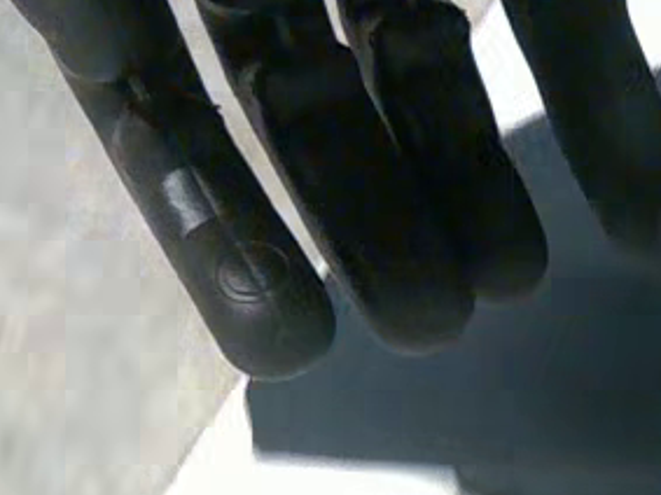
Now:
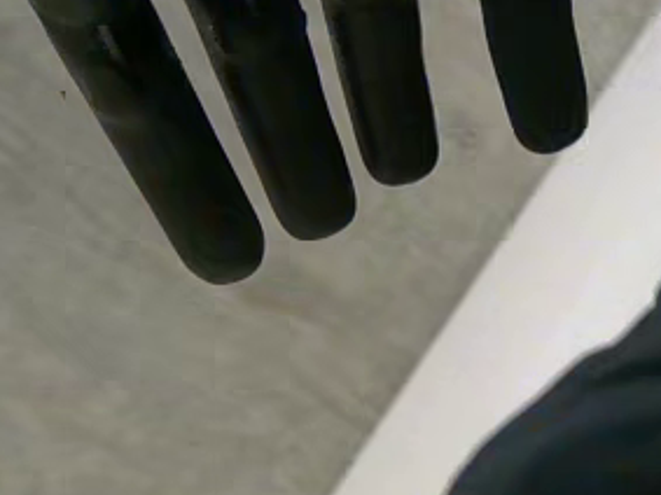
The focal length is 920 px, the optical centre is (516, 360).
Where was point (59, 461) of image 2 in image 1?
[17, 306]
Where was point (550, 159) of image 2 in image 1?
hidden
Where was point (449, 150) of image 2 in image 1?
out of view
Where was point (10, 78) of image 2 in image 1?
out of view
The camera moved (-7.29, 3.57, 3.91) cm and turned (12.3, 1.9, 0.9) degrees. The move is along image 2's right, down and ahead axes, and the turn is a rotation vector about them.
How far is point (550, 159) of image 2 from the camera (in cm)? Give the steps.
Match in image 1: hidden, so can't triangulate
Depth: about 70.7 cm
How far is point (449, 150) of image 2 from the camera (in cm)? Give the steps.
Match in image 1: out of view, so can't triangulate
Depth: about 66.2 cm
